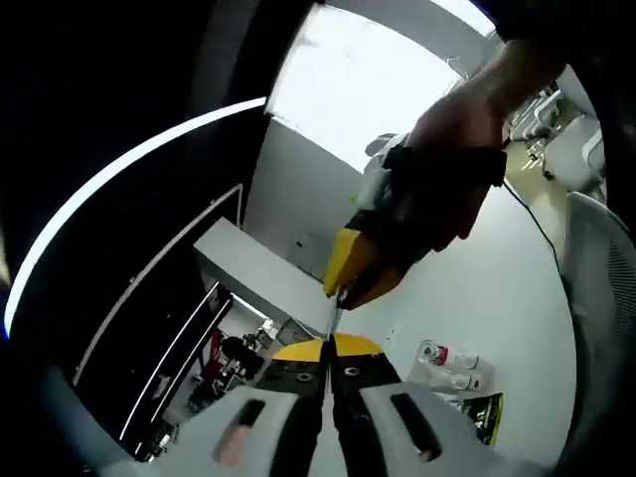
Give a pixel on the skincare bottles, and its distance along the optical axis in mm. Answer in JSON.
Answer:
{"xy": [463, 361], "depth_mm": 248}

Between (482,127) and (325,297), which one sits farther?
(325,297)

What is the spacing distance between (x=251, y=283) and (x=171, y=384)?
383.9cm

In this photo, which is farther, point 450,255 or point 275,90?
point 275,90

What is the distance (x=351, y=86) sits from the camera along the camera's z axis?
1893 mm

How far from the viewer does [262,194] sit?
11.183ft

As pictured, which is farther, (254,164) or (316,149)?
(254,164)

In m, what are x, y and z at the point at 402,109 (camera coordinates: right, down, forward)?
(0.890, -1.408, 1.859)

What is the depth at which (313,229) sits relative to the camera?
11.271ft

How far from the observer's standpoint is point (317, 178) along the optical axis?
282.2 centimetres

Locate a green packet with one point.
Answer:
[486,415]

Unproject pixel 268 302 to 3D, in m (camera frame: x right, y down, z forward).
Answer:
(-0.747, 0.906, 2.801)

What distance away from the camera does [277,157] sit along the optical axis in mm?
2848

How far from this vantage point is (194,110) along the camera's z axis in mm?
1588

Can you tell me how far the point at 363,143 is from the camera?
232.1 cm

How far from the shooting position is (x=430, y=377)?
0.886ft

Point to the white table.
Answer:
[498, 299]

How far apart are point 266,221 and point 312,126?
1978 millimetres

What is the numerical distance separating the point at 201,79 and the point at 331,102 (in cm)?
150.9

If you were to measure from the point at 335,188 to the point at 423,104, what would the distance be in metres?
1.608
